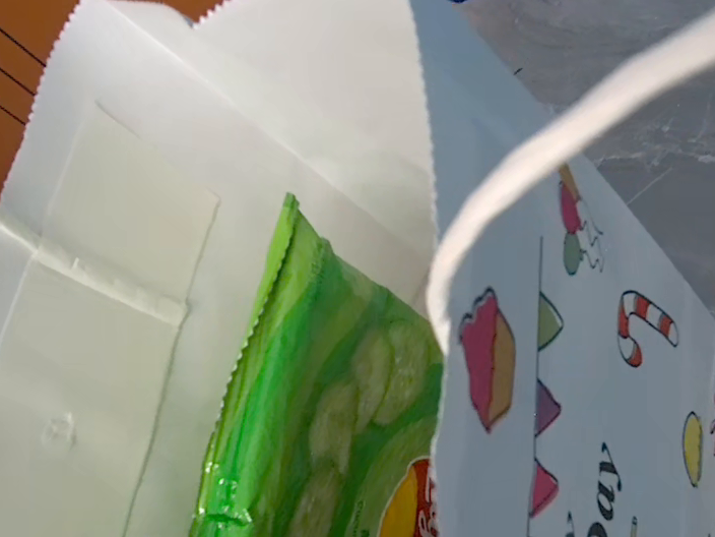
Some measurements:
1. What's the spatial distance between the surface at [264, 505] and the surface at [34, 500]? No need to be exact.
64 millimeters
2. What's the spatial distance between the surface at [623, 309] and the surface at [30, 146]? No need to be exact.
161 millimeters
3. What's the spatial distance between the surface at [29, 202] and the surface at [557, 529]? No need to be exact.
158 millimeters
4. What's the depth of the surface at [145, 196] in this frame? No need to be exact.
212 millimeters
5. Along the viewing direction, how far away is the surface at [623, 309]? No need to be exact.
169 millimeters
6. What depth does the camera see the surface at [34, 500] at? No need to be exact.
199 millimeters
